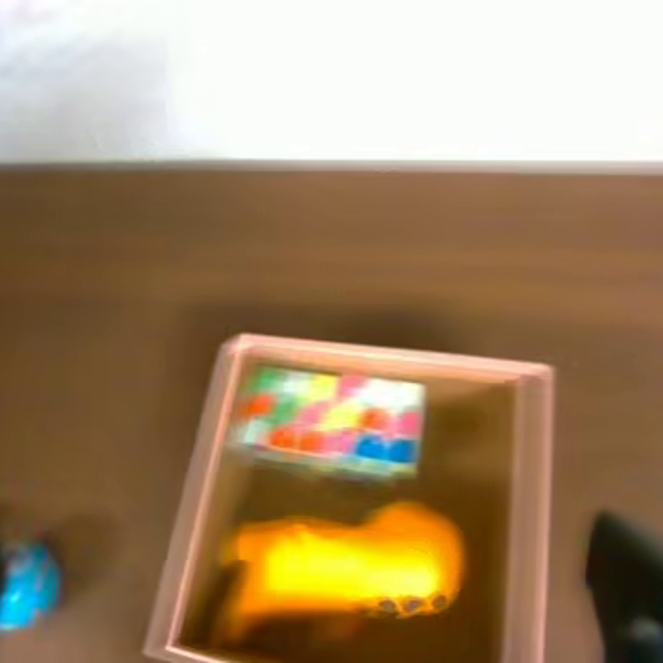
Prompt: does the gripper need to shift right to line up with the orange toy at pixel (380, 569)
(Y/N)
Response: Y

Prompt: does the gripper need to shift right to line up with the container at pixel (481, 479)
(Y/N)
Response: Y

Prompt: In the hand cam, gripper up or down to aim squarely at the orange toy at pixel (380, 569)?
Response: down

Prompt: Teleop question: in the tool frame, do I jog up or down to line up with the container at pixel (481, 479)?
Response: down

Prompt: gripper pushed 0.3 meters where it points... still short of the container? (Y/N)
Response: N

